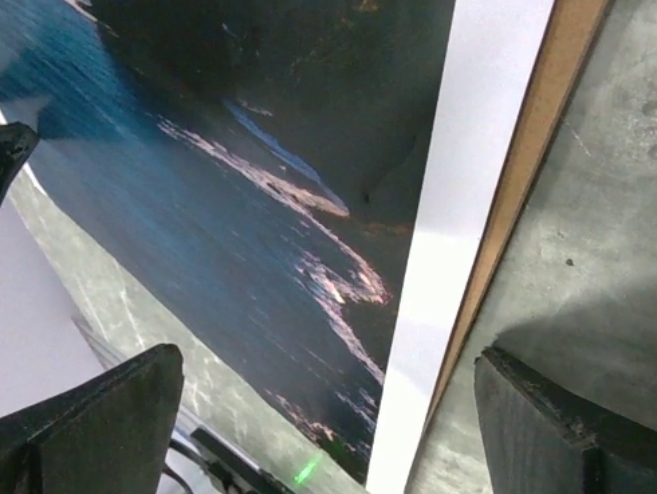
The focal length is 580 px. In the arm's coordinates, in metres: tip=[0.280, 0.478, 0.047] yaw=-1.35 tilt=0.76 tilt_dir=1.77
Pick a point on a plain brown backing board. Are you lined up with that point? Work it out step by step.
Plain brown backing board: at (516, 179)
Spot straight below the gripper: (391, 302)
Offset right in the image ~ 0.025 m
Offset up in the image ~ 0.055 m
Image right, in the arm's axes = (cos(yaw), sin(yaw)) = (cos(-1.35), sin(-1.35)) = (0.219, -0.976)
Image up, in the arm's axes = (-sin(yaw), cos(yaw)) = (0.976, 0.219)
Move = offset right * image right + offset up * image up = 0.025 * (0.219, -0.976) + 0.055 * (0.976, 0.219) = (0.059, -0.012) m
New position = tip + move = (0.280, 0.478) + (0.059, -0.012) = (0.339, 0.466) m
Distance to move = sqrt(0.059**2 + (-0.012)**2) = 0.060 m
Lined up (within 0.02 m)? 0.060 >= 0.02, so no
